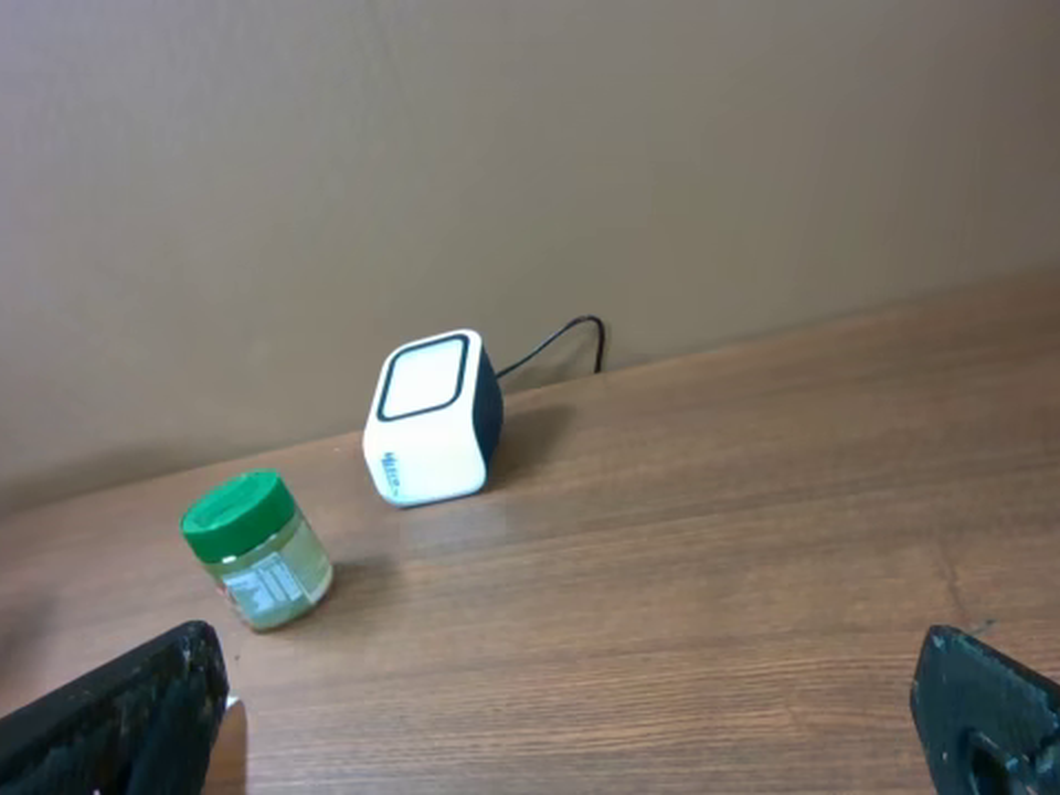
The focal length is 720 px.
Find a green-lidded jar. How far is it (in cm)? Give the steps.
Location: (250, 537)
Endpoints: (218, 486), (299, 615)
Size in pixels = sqrt((299 - 218)^2 + (615 - 486)^2) = 152 px
Physical size: about 9.8 cm
Depth = focal length * physical size / size in pixels = 720 * 9.8 / 152 = 46.4 cm
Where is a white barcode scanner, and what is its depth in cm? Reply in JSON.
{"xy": [436, 407], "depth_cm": 52.3}
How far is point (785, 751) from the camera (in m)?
0.27
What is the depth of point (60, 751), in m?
0.07
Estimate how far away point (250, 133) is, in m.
0.60
